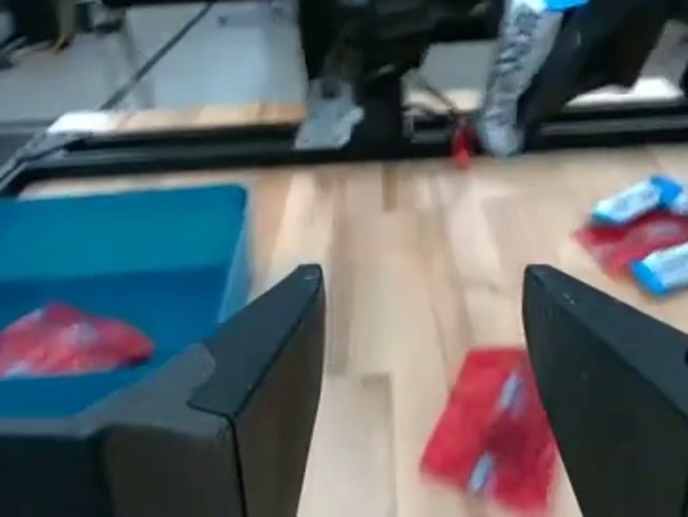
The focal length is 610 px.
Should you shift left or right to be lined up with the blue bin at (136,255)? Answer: left
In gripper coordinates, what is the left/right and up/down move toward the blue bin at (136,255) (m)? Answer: 0.193 meters left, 0.159 meters down
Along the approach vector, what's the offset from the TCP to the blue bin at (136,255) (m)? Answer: 0.328 meters
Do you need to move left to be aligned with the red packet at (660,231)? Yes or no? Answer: no
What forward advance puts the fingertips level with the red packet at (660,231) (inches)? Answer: 13.1 inches
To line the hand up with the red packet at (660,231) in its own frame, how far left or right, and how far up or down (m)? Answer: 0.212 meters right, 0.140 meters down
